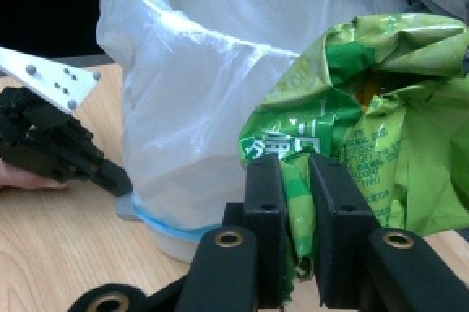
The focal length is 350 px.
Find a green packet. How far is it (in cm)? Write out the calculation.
Location: (456, 125)
Endpoints: (398, 14), (450, 227)
Size in the image = sqrt((450 - 398)**2 + (227 - 14)**2) = 219 px
Physical size ~ 7.4 cm
Distance = focal length * physical size / size in the image = 350 * 7.4 / 219 = 11.8 cm
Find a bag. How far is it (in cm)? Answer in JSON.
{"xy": [203, 34], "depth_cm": 17.3}
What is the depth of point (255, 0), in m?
0.332
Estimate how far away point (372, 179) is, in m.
0.111
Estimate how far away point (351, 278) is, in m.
0.079
